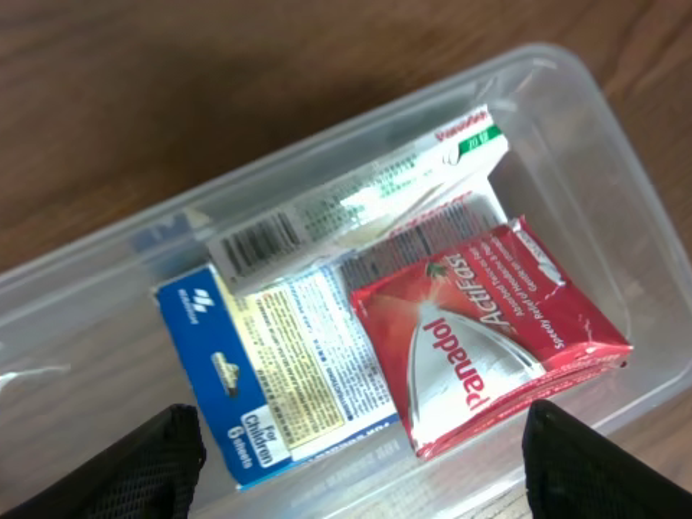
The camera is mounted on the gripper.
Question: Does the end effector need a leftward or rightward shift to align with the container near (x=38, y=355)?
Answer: To grasp the container near (x=38, y=355), the jaws have to slide left.

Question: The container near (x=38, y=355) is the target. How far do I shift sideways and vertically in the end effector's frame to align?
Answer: The in-plane displacement from the gripper axis to the container near (x=38, y=355) amounts to 161 millimeters to the left and 77 millimeters down.

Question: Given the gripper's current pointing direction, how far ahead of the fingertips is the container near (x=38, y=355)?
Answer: The forward offset of the container near (x=38, y=355) from the gripper's fingertips along the gripper's pointing direction is 122 millimeters.

